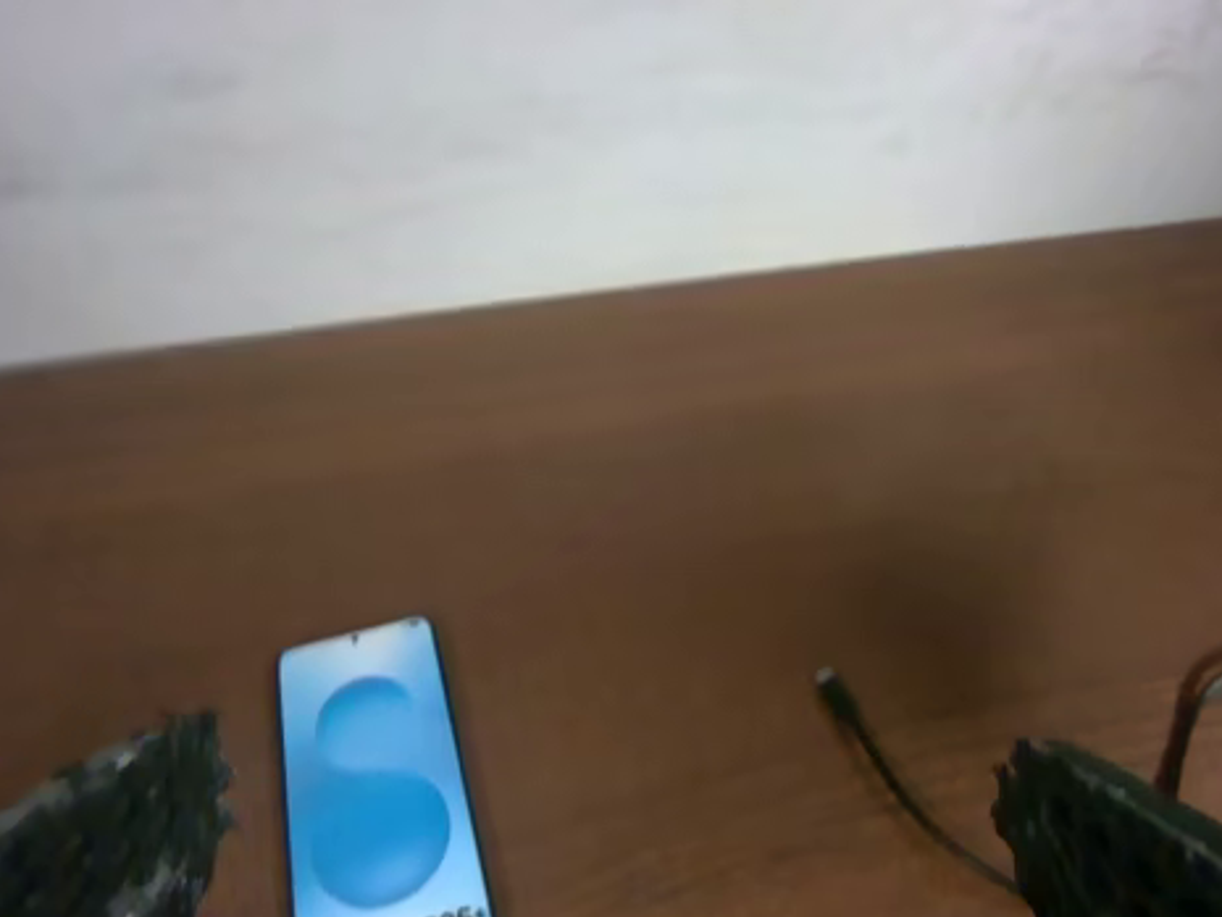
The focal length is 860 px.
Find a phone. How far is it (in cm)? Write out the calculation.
Location: (384, 857)
Edge pixels: (288, 793), (464, 779)
Apparent size = √((464 - 288)² + (793 - 779)²) = 177 px
Physical size ≈ 7.4 cm
Distance = focal length · physical size / apparent size = 860 · 7.4 / 177 = 36.0 cm
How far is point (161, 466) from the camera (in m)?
0.50
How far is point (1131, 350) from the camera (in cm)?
61.1
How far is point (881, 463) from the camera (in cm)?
52.1
